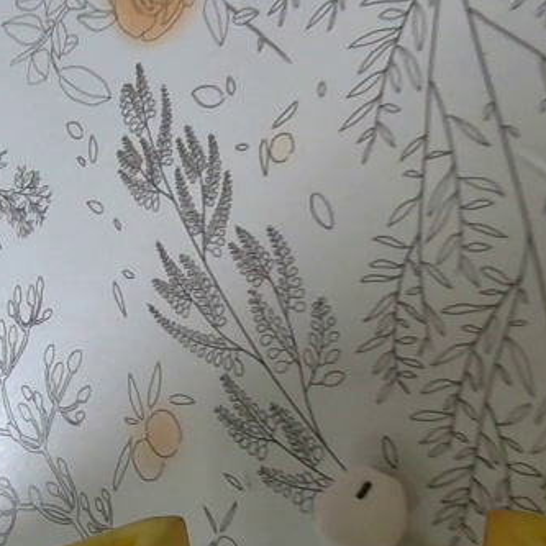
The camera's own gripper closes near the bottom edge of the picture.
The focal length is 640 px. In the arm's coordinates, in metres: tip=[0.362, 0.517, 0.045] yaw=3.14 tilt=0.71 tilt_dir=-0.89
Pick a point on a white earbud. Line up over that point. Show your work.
White earbud: at (363, 512)
Where the gripper would land: (397, 509)
Gap right in the picture ≈ -0.007 m
Gap up in the picture ≈ -0.001 m
Picture right, in the arm's axes = (cos(yaw), sin(yaw)) = (cos(3.14), sin(3.14)) = (-1.000, 0.002)
Picture up, in the arm's axes = (-sin(yaw), cos(yaw)) = (-0.002, -1.000)
Move = gap right · picture right + gap up · picture up = -0.007 · (-1.000, 0.002) + (-0.001) · (-0.002, -1.000) = (0.007, 0.001) m
Goal = tip + move = (0.362, 0.517) + (0.007, 0.001) = (0.369, 0.518) m
Distance to move = √(0.007² + 0.001²) = 0.007 m
Lined up before the move (within 0.02 m)? 0.007 < 0.02, so yes
